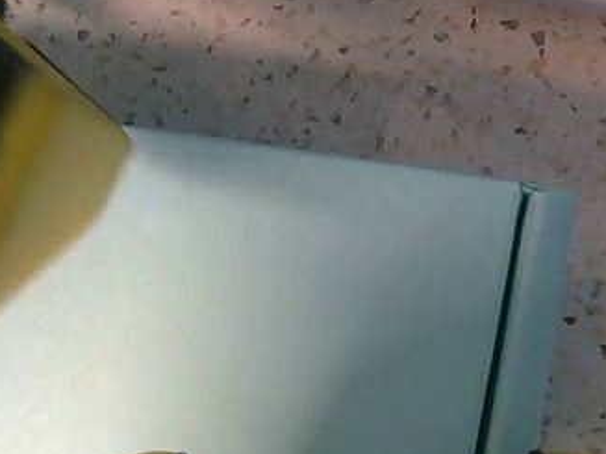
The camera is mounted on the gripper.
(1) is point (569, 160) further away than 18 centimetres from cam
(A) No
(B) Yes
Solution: A
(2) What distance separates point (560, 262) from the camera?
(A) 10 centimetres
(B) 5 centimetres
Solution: A
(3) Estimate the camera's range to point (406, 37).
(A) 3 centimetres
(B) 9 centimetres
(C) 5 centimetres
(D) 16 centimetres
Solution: D
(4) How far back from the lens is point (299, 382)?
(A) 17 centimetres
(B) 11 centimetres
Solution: B
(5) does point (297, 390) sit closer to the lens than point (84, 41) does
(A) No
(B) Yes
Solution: B
